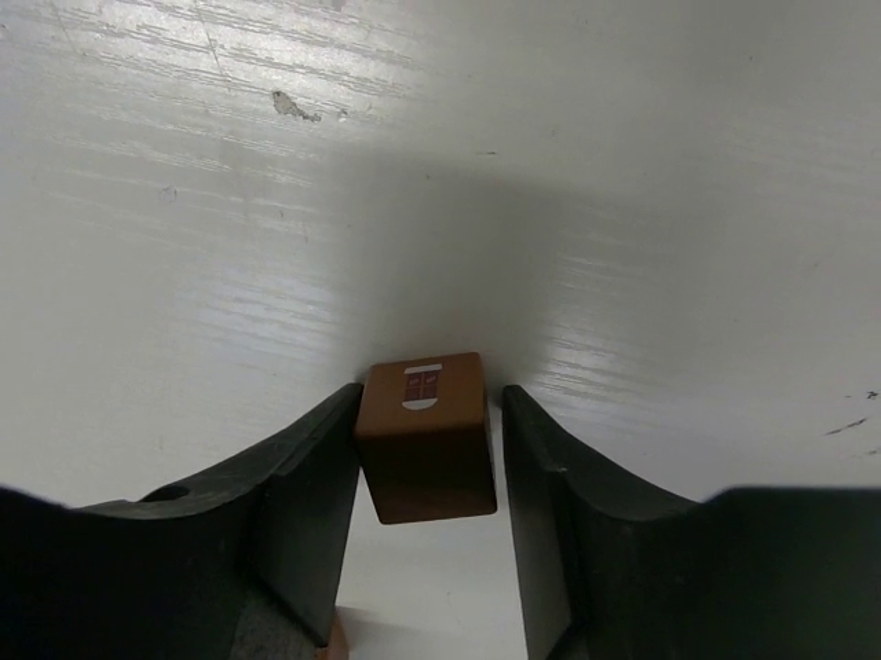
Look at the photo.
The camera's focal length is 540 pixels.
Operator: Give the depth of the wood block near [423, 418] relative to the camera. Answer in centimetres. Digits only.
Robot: 12.6
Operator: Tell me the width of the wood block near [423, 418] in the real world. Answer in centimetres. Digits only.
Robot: 3.1
